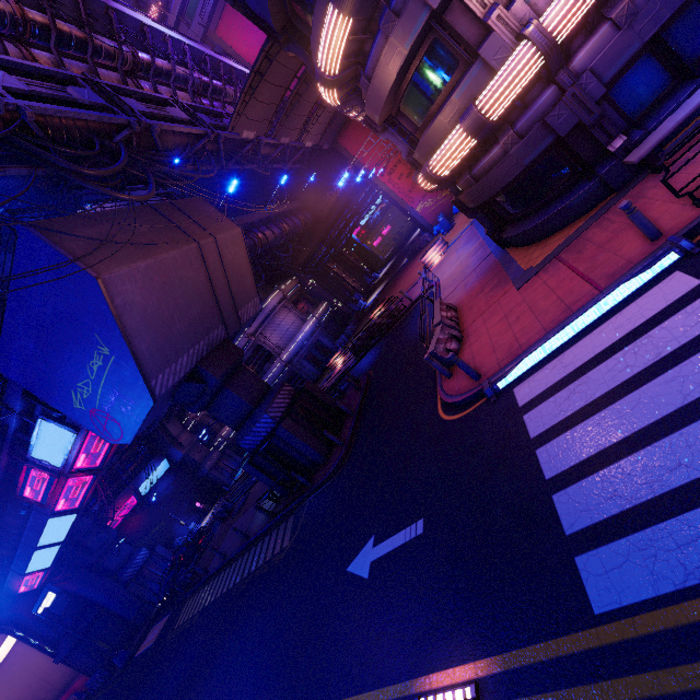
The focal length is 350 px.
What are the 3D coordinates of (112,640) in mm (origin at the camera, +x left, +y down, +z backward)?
(19435, 23724, -28594)

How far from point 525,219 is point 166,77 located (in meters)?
18.6

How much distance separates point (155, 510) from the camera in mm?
38031

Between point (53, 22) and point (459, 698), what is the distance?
68.9 feet

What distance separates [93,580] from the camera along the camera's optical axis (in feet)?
94.3

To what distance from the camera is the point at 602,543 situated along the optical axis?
4660 millimetres

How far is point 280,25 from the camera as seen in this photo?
12281 mm

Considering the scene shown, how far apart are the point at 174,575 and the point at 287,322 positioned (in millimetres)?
22946

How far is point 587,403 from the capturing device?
6.33 meters

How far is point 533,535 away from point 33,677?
2023 inches

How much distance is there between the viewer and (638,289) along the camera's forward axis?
23.2 feet

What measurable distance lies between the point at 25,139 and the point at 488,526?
15.5 meters

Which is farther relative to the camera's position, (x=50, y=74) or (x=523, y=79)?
(x=50, y=74)

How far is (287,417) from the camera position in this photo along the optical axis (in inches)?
648

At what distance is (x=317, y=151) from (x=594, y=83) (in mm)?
29571

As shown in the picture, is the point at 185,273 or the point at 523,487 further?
the point at 185,273

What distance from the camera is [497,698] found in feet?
14.8

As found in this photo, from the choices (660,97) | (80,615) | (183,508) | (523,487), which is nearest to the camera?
(523,487)

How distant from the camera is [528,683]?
433 cm

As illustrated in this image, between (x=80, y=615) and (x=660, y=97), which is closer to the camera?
(x=660, y=97)

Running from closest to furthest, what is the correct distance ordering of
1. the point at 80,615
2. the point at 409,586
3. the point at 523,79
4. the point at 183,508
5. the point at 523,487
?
the point at 523,487, the point at 409,586, the point at 523,79, the point at 80,615, the point at 183,508

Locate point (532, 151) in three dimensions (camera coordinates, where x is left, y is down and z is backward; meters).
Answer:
(-5.30, -5.78, -10.20)

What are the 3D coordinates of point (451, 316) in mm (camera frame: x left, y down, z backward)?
(-3968, -1308, -13727)
